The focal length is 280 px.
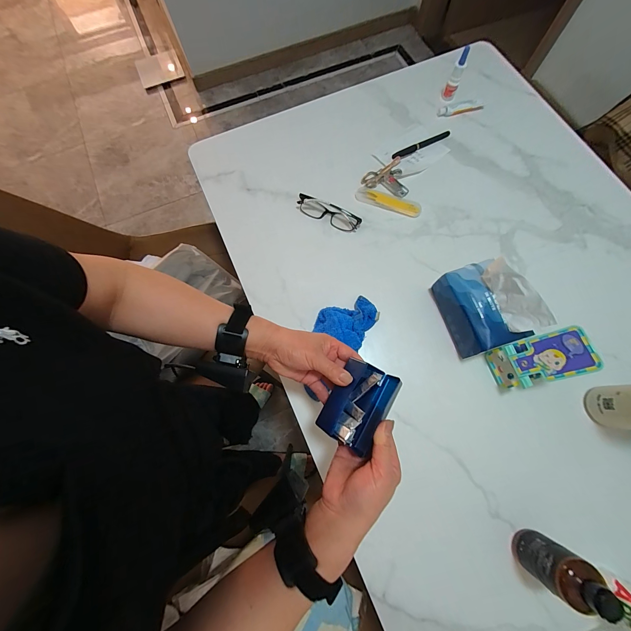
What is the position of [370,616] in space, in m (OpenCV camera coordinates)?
(0.123, 0.669, 0.628)

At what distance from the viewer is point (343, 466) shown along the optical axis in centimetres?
32.3

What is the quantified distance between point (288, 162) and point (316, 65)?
1681 millimetres

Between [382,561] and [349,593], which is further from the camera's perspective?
[349,593]

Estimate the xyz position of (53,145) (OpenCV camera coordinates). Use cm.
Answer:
(-140.8, -91.4, 151.5)

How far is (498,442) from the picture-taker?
0.453 meters

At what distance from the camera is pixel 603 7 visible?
3.689ft

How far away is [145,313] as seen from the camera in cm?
31.1

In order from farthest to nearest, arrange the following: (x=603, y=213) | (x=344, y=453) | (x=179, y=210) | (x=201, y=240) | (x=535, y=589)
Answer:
(x=179, y=210), (x=201, y=240), (x=603, y=213), (x=535, y=589), (x=344, y=453)

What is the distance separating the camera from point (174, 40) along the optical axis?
6.024 feet

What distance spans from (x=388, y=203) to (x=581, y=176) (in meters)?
0.409

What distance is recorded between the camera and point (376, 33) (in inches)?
70.04

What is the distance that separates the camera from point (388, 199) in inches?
22.68

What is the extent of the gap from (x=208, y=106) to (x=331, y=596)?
2119 mm

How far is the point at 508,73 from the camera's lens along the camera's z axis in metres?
0.667

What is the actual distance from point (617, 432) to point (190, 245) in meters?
1.021

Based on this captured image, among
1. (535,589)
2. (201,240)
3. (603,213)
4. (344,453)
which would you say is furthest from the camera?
(201,240)

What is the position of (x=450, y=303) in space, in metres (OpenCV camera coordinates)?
(0.224, -0.020, 0.468)

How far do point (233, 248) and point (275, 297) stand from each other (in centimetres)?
14.2

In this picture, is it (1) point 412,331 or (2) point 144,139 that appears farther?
(2) point 144,139

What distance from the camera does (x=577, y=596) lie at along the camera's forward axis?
330mm

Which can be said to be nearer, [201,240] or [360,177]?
[360,177]

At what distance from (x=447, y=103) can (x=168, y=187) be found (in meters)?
1.361
